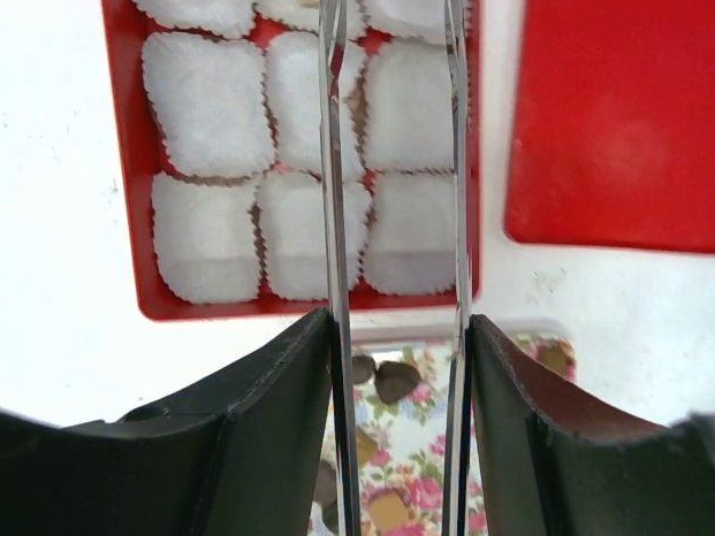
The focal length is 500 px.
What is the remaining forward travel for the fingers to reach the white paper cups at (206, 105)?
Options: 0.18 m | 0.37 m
0.18 m
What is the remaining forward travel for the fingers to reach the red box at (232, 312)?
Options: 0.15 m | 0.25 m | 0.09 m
0.09 m
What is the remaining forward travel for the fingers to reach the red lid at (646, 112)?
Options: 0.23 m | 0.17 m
0.23 m
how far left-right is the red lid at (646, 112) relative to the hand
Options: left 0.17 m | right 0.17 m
right 0.17 m
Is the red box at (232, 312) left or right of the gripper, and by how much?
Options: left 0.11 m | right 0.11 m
left 0.11 m
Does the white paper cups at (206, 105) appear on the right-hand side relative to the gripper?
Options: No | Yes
No
